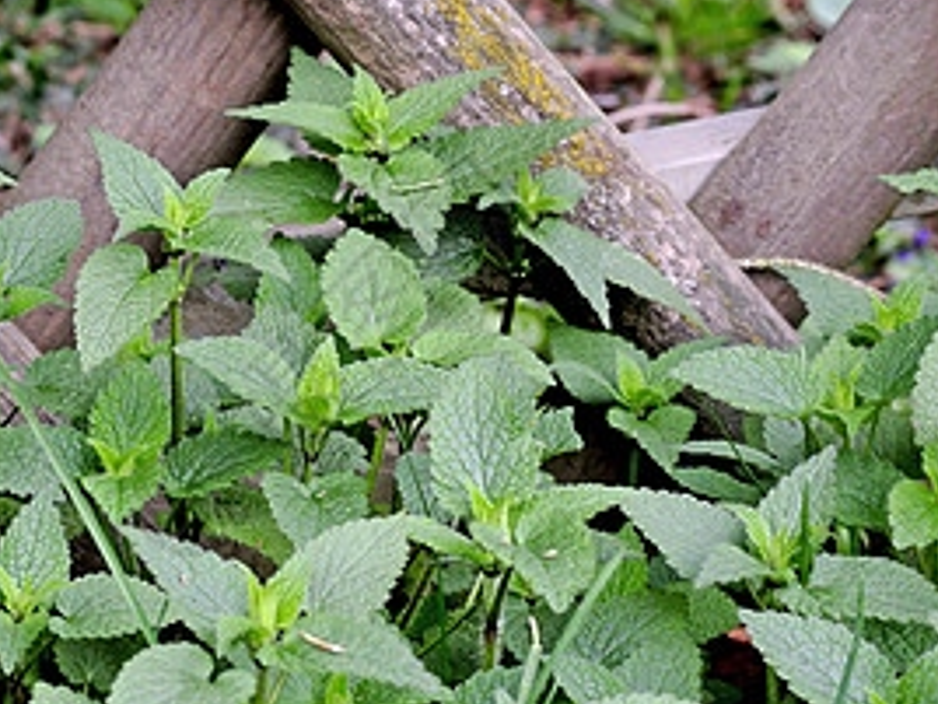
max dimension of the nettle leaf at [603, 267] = 0.4 feet
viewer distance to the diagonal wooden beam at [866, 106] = 5.7 feet
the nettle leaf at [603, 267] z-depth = 5.2 feet
